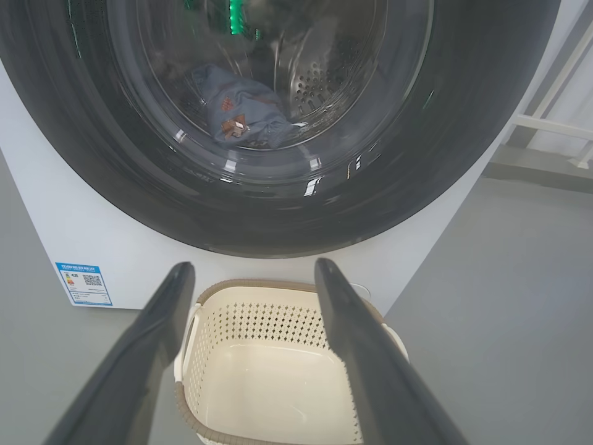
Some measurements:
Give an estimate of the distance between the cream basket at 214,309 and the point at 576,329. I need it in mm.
Approximately 778 millimetres
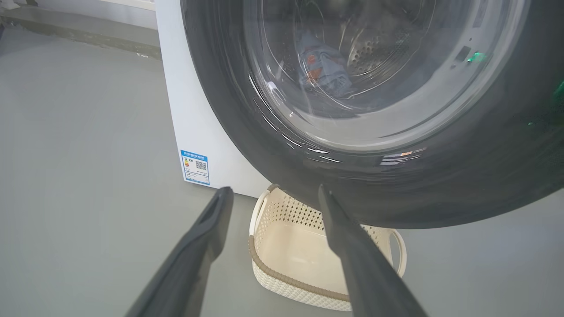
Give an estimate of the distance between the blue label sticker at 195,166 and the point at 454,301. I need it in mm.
Approximately 675 millimetres
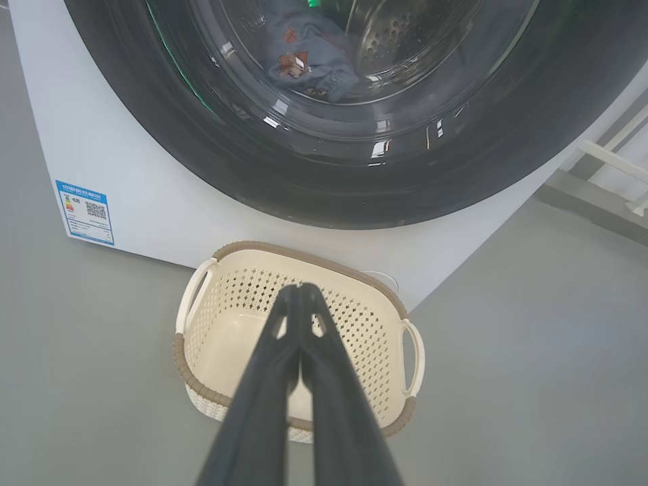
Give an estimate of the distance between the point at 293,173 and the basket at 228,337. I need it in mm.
Approximately 281 millimetres
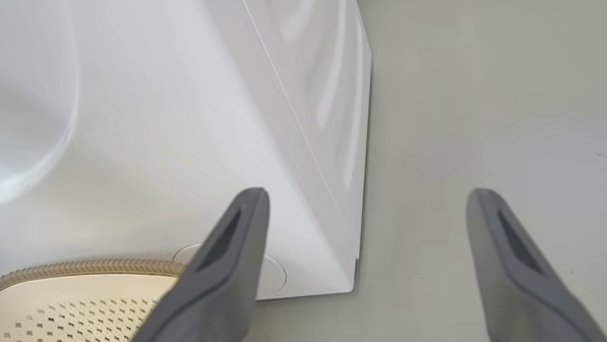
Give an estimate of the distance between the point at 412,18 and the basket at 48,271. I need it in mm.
Approximately 604 millimetres
